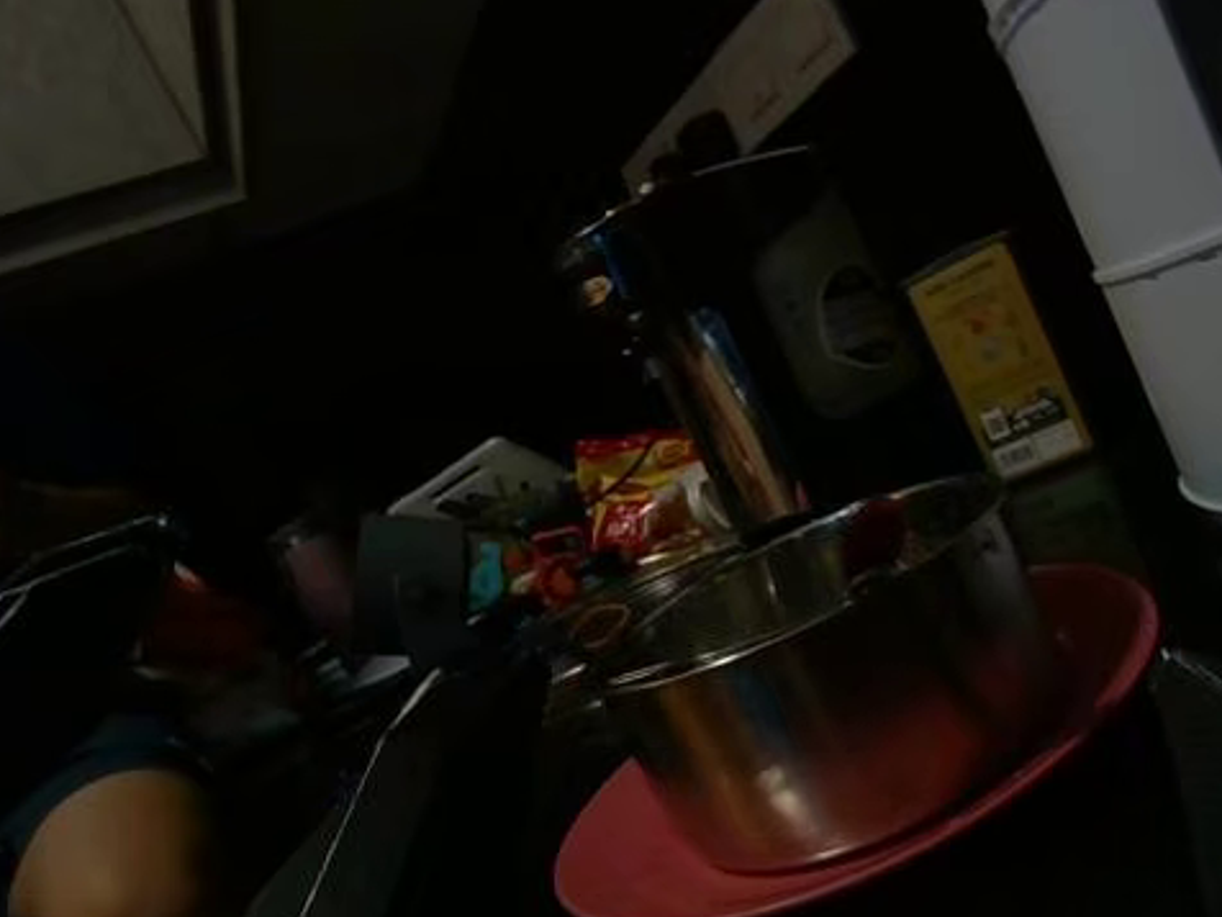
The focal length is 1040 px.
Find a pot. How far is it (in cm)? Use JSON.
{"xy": [853, 671], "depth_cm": 27.7}
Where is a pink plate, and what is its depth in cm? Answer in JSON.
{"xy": [625, 874], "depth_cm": 33.7}
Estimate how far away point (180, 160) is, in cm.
115.7
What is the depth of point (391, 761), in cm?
8.1
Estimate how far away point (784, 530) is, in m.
0.652
